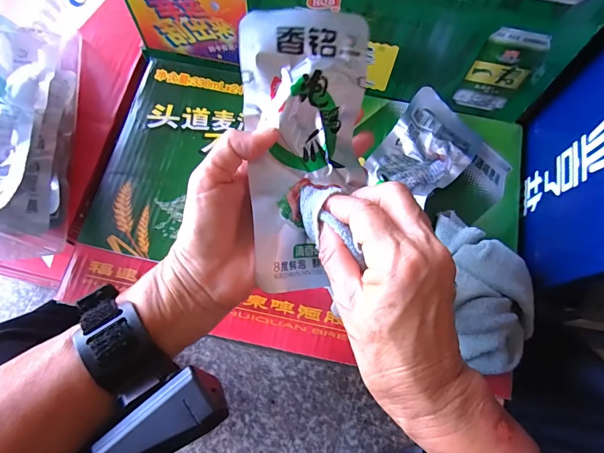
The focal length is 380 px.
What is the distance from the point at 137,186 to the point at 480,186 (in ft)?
1.102

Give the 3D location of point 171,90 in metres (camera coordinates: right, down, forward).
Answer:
(-0.139, -0.144, 0.409)

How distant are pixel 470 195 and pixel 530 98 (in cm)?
10.3

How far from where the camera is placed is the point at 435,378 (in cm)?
19.2

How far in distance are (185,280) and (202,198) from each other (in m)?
0.050

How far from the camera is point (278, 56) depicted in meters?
0.245

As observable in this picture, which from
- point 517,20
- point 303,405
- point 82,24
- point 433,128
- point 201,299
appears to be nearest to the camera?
point 201,299

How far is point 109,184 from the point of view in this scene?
1.229 ft

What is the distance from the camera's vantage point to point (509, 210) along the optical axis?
0.369 meters

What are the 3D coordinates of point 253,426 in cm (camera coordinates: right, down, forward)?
(-8.0, 33.2, 61.6)

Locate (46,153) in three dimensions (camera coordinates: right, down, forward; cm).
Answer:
(-24.4, -7.0, 36.3)

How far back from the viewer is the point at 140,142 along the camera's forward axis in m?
0.390

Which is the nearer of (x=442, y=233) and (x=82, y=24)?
(x=442, y=233)

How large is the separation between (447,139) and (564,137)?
0.096 metres

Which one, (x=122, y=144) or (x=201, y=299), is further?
(x=122, y=144)

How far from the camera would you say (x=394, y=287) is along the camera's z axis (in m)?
0.186

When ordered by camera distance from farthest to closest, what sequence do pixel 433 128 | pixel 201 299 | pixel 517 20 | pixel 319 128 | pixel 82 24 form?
1. pixel 82 24
2. pixel 433 128
3. pixel 517 20
4. pixel 319 128
5. pixel 201 299

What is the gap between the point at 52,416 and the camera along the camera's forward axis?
192mm

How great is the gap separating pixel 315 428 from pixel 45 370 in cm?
51.5

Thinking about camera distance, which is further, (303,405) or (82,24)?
(303,405)

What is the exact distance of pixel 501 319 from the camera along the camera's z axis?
0.300m

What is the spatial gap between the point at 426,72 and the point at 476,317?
0.747ft

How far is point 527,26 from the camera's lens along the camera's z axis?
302 mm
